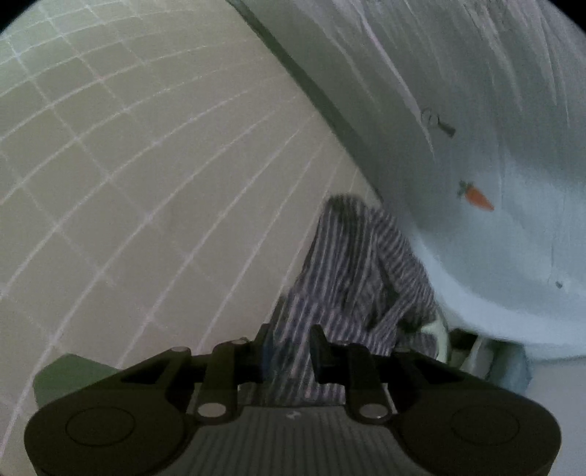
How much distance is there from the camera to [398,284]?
11.18 inches

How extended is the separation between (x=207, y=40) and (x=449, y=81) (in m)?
0.28

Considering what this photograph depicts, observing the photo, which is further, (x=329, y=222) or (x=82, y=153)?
(x=329, y=222)

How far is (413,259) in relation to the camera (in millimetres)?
328

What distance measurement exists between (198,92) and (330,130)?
0.21 metres

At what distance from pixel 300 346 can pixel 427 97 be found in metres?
0.32

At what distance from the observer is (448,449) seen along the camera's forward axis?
0.128ft

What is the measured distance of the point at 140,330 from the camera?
0.406 ft

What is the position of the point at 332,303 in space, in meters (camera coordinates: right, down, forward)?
(0.031, 0.037, 0.231)

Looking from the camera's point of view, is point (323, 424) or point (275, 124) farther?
point (275, 124)

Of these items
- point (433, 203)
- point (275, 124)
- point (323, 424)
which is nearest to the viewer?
point (323, 424)

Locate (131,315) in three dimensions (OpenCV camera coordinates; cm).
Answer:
(-8.6, 2.8, 12.2)

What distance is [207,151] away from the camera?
0.607 ft

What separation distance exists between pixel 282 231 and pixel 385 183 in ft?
0.78

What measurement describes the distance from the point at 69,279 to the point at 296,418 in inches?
4.83

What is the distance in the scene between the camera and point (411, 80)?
26.0cm

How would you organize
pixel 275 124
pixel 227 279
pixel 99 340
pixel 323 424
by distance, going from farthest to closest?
pixel 275 124, pixel 227 279, pixel 99 340, pixel 323 424

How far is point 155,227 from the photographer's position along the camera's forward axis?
14.4 cm

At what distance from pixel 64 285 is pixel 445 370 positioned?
0.532 feet

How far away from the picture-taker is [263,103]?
252 mm

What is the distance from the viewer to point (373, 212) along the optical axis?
0.29 metres

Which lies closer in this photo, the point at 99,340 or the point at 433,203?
the point at 99,340

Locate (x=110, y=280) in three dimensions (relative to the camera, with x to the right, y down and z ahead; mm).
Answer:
(-96, 10, 117)
